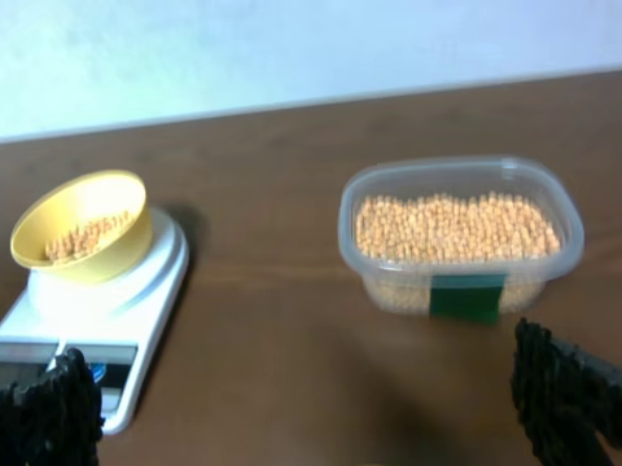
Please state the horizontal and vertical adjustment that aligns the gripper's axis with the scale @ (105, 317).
left by 6.1 inches and down by 5.5 inches
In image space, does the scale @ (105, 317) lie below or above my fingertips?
above
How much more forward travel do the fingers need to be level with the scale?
8.5 inches
